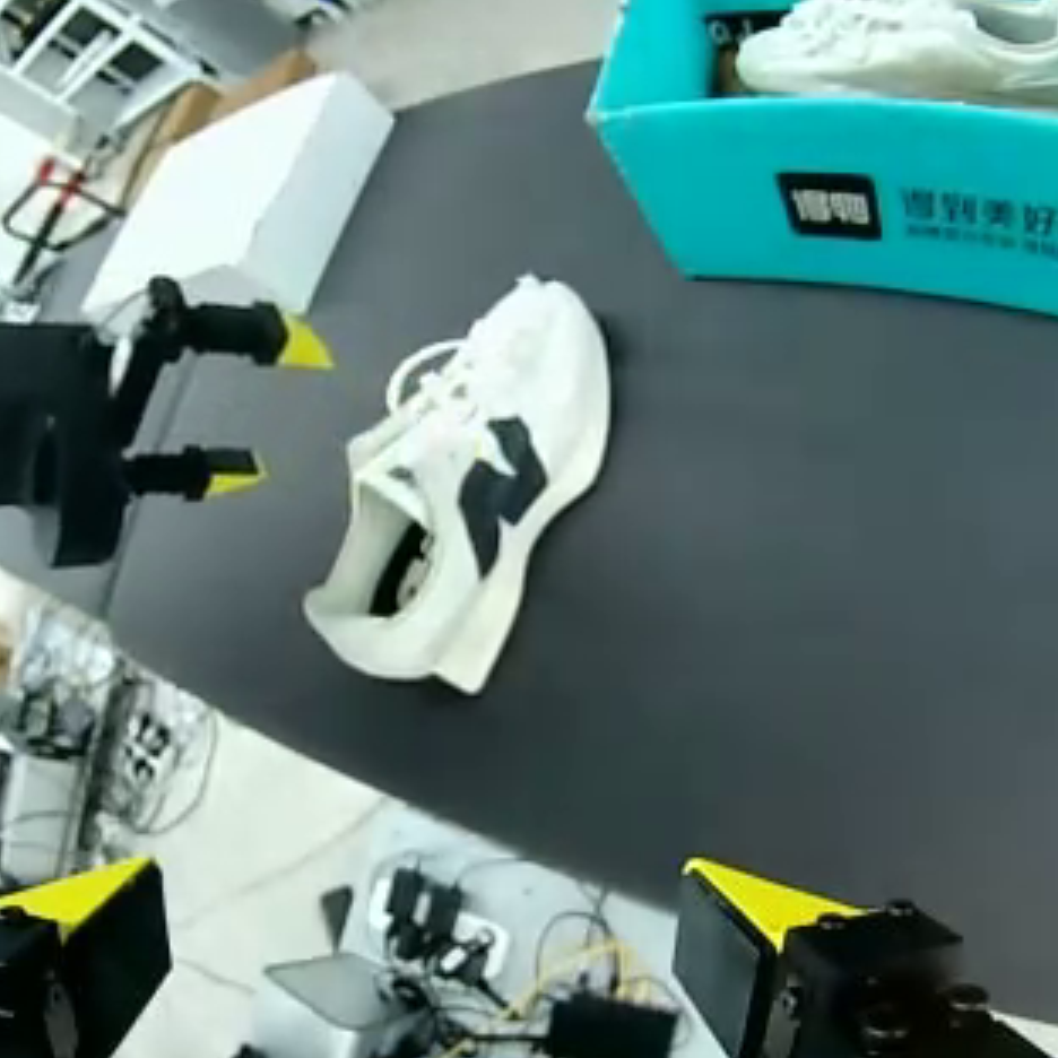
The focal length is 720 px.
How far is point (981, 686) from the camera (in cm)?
29.1
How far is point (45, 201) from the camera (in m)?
4.08
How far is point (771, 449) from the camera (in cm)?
38.7
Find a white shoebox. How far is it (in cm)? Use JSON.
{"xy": [242, 211], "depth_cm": 63.3}
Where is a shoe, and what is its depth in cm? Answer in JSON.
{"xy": [493, 439], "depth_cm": 41.8}
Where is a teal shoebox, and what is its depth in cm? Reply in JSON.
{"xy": [846, 218], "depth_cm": 31.2}
